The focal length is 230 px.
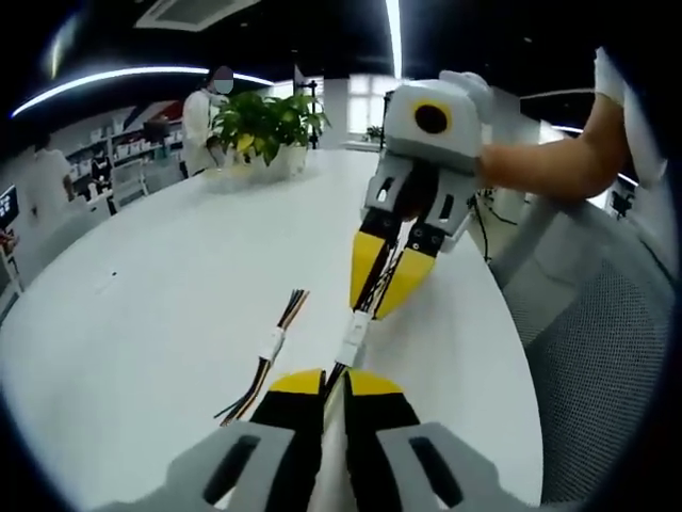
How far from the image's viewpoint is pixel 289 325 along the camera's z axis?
200 mm

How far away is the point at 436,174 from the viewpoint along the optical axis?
0.159 m

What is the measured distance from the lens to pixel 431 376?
15.5cm

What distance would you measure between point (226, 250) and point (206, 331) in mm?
160

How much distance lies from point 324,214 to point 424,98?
1.073 feet

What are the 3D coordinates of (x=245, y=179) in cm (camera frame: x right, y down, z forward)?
(-28.9, -26.3, 62.2)

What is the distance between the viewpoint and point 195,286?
239mm

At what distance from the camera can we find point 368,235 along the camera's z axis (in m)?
0.144

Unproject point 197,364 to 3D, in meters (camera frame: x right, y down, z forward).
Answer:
(-0.122, 0.086, 0.152)

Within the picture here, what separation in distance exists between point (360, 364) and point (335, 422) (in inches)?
2.14

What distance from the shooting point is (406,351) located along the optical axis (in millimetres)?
177

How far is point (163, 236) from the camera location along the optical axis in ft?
1.181

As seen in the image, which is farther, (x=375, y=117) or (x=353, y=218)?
(x=375, y=117)

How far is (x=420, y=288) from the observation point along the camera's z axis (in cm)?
24.8

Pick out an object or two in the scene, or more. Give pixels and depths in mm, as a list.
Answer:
- white plastic JST connector (353, 339): 133 mm
- glossy white round worktop (160, 320): 185 mm

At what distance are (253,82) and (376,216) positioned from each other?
6300 mm

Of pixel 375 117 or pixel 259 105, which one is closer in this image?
pixel 259 105

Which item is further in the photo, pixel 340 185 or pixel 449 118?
pixel 340 185
